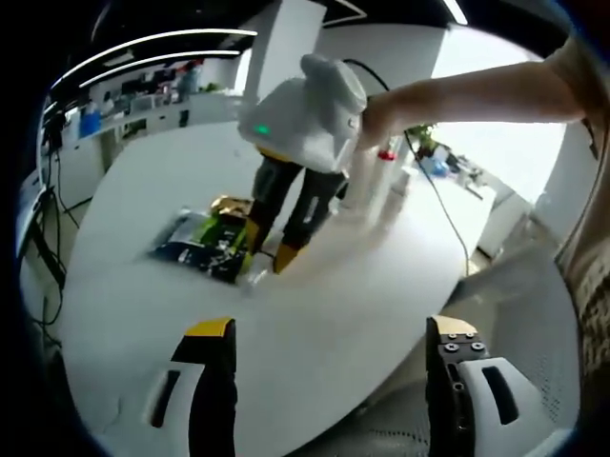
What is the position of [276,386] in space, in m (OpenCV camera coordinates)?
(-0.041, 0.133, 0.137)

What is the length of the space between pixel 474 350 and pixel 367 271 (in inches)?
8.12

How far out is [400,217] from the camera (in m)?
0.411

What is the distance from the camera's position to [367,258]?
290 mm

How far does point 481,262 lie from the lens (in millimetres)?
1674

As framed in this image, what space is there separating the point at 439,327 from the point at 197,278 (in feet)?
0.780

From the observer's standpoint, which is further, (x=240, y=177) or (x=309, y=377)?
(x=240, y=177)

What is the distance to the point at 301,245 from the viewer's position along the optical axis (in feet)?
0.628

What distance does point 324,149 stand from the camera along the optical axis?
114 mm

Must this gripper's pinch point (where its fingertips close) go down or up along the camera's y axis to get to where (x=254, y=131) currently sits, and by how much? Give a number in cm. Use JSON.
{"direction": "up", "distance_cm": 11.1}

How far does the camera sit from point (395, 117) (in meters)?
0.156

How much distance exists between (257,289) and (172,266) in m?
0.118

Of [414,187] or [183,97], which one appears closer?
[414,187]

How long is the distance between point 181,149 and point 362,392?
2.393 feet

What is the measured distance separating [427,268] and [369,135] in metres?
0.237

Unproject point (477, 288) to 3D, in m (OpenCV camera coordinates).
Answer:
(0.257, 0.092, 0.256)

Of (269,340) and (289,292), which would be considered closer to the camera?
(269,340)

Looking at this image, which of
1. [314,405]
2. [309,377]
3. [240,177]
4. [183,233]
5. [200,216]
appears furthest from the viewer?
[240,177]

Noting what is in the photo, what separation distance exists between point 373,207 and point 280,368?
310mm

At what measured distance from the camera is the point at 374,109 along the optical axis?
0.155 metres

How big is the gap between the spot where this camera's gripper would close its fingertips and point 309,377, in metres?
0.084

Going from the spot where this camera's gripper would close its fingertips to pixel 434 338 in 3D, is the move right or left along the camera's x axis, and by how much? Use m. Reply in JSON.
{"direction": "right", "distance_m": 0.061}

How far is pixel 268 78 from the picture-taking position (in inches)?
76.54

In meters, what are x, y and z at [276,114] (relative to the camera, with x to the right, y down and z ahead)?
(-0.027, -0.067, 0.097)

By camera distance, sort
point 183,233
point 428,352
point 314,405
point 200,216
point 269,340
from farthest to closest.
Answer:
point 200,216
point 183,233
point 269,340
point 314,405
point 428,352

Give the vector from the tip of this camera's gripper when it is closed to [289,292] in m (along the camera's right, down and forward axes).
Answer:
(-0.036, 0.016, 0.095)

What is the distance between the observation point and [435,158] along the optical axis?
2.822 ft
